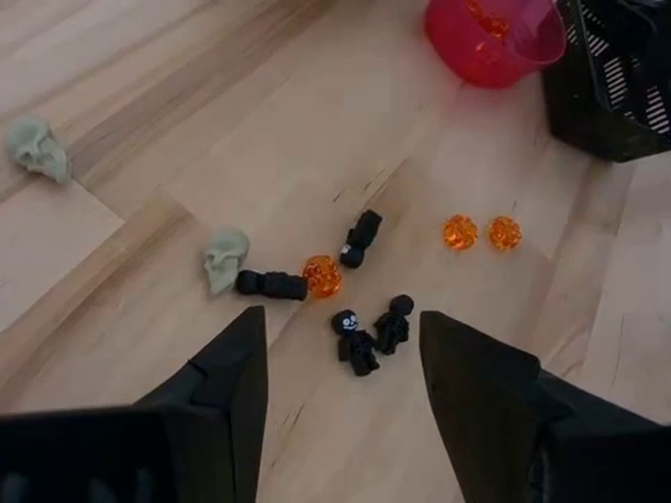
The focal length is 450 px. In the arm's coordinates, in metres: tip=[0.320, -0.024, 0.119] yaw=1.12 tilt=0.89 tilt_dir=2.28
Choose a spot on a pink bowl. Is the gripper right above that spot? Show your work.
Pink bowl: pixel (491, 39)
Where the gripper would land: (229, 399)
Gap right in the image ≈ 0.160 m
Gap up in the image ≈ 0.262 m
Image right, in the arm's axes = (cos(yaw), sin(yaw)) = (cos(1.12), sin(1.12)) = (0.436, 0.900)
Image up, in the arm's axes = (-sin(yaw), cos(yaw)) = (-0.900, 0.436)
Move = gap right * image right + gap up * image up = 0.160 * (0.436, 0.900) + 0.262 * (-0.900, 0.436) = (-0.166, 0.258) m
Target = tip + move = (0.320, -0.024) + (-0.166, 0.258) = (0.154, 0.234) m
Distance to move = sqrt((-0.166)^2 + 0.258^2) = 0.307 m
Lined up (within 0.02 m)? 0.307 >= 0.02, so no
